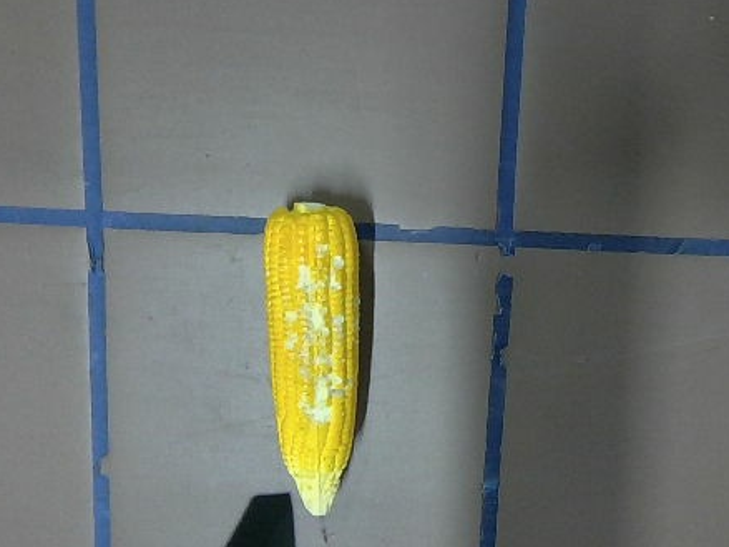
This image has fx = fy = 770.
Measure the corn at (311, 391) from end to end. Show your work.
True size ~ 17.9 cm
Opposite edges: (311, 203), (311, 512)
Apparent size = 512 - 203 = 309 px
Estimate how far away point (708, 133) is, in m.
0.44
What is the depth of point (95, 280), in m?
0.45
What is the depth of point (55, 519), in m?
0.48
